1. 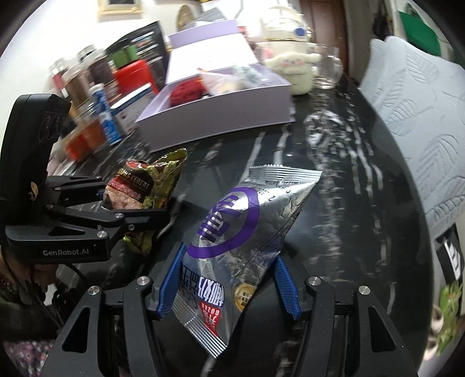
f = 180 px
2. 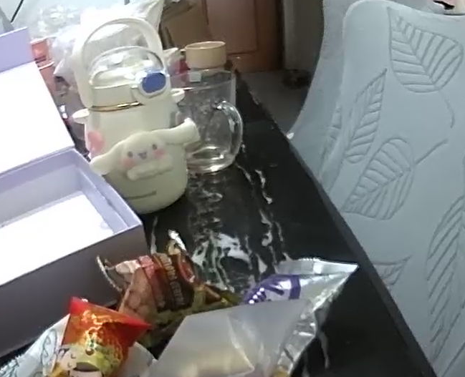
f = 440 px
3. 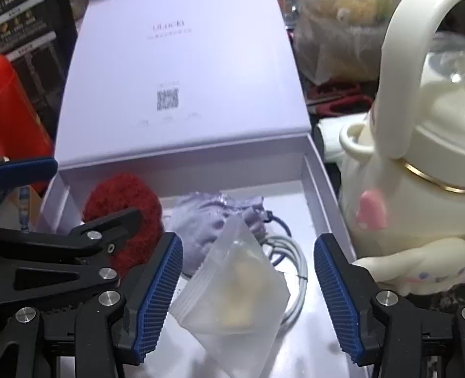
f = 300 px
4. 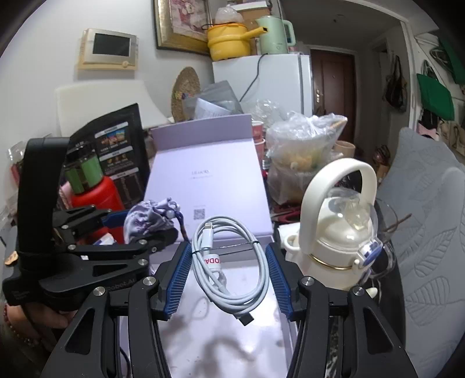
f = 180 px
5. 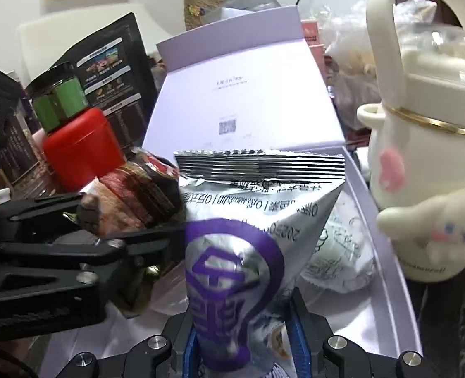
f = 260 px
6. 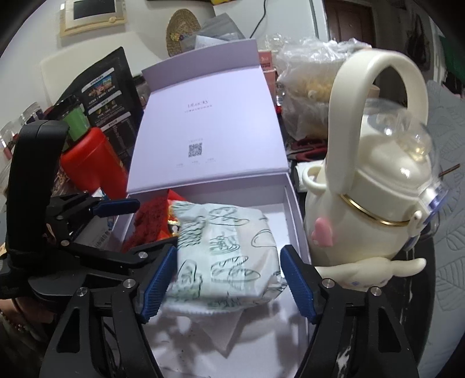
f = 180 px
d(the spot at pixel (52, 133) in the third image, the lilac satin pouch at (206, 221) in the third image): 10.4 in
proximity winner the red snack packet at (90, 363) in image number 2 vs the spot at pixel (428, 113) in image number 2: The red snack packet at (90, 363) in image number 2
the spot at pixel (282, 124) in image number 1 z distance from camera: 9.1 in
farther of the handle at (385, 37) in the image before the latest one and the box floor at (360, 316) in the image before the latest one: The box floor
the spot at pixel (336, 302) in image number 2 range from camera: 12.4 in
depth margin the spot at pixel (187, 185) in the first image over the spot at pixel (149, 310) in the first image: 5.2 in
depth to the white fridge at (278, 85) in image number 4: 28.3 in
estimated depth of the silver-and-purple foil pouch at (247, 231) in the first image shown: 3.7 in
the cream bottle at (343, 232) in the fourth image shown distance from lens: 4.9 in
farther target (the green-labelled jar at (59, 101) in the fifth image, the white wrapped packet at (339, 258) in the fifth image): The green-labelled jar
